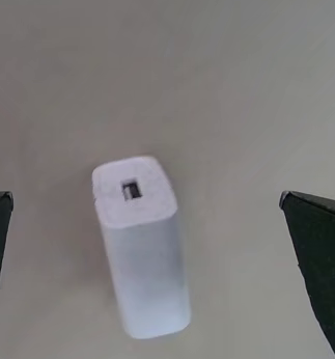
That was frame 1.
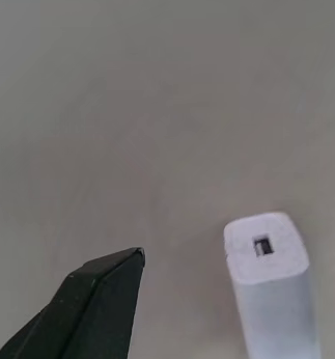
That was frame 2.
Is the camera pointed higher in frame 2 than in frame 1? yes
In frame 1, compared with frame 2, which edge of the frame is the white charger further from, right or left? right
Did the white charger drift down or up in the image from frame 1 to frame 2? down
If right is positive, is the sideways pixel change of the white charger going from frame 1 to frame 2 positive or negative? positive
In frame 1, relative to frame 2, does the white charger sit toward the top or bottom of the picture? top
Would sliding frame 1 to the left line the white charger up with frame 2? no
